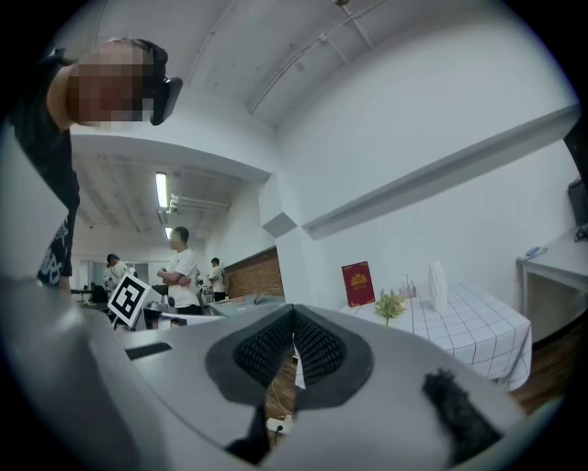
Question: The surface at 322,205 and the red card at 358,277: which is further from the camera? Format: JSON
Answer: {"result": "surface at 322,205"}

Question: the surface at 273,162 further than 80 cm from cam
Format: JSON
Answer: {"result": true}

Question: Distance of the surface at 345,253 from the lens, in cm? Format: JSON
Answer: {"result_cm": 117.3}

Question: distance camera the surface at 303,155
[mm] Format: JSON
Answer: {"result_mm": 1366}

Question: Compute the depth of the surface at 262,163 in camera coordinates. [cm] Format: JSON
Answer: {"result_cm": 143.5}

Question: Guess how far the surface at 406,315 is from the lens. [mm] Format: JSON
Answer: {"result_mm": 471}

